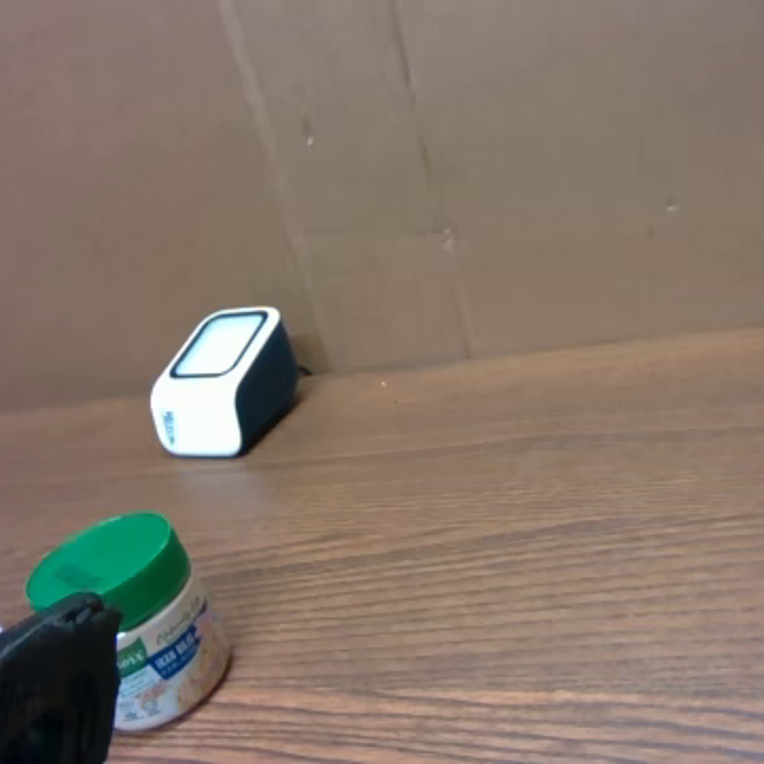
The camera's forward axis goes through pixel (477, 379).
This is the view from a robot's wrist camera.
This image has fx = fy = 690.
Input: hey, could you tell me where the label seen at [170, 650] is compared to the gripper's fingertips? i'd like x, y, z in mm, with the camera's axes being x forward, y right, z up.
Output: 223, -142, -91
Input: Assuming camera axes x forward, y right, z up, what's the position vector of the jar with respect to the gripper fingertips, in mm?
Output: 218, -162, -49
